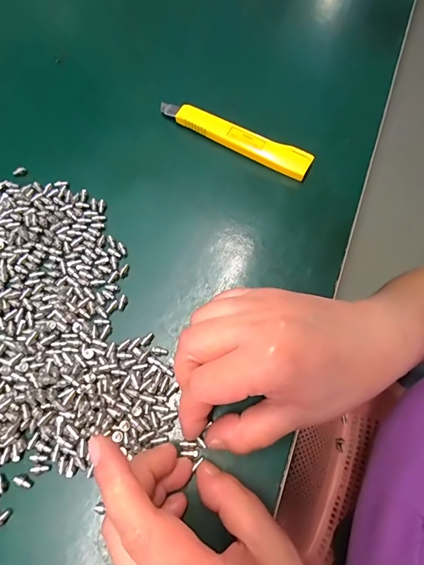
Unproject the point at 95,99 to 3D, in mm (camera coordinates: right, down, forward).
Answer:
(-201, -316, 623)

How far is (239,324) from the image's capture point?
0.626ft

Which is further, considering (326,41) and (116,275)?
(326,41)

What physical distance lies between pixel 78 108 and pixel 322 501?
69.1 cm

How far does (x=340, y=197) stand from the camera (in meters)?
0.282

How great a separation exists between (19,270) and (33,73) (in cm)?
49.2

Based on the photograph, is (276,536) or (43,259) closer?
(276,536)

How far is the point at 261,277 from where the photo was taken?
25.0cm

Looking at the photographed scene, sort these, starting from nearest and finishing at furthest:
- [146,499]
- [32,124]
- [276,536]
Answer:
[146,499]
[276,536]
[32,124]

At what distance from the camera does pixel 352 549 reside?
23.6cm

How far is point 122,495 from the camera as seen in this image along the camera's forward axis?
0.149m

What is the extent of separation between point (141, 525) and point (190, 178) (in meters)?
0.627

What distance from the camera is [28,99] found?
61.0 centimetres

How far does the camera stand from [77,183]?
733 millimetres

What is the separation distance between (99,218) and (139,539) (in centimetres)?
19.9

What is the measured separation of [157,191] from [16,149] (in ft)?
0.894

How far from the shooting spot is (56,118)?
0.647 metres

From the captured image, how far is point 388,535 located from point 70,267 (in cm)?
26.5

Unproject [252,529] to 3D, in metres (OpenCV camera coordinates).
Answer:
(0.020, 0.120, 0.174)

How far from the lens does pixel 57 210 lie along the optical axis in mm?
266

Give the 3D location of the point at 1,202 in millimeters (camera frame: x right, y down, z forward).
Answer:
(-156, -59, 266)

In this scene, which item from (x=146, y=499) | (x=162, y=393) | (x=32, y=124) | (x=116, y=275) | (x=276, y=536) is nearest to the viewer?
(x=146, y=499)
